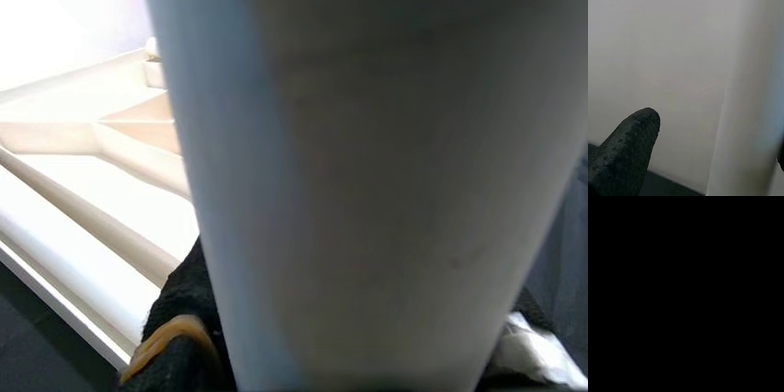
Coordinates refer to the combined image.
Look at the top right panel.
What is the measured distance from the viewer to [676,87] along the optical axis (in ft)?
1.49

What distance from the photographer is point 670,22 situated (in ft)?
1.41

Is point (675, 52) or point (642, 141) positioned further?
point (675, 52)

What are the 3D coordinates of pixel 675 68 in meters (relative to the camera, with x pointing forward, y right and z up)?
(0.449, -0.027, 0.079)

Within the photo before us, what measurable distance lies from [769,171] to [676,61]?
399 millimetres

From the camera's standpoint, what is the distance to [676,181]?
489 mm

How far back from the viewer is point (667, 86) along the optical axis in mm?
464

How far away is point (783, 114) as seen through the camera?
0.235 feet

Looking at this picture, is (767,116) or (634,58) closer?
(767,116)

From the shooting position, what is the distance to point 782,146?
7.2 centimetres

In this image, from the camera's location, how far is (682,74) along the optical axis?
1.458 feet

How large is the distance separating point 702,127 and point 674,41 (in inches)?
9.29

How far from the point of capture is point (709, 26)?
0.40 metres

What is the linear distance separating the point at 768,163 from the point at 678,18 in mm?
421

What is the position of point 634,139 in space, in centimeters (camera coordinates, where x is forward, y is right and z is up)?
(6.8, -2.0, -1.7)

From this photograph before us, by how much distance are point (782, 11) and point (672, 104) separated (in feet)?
1.38
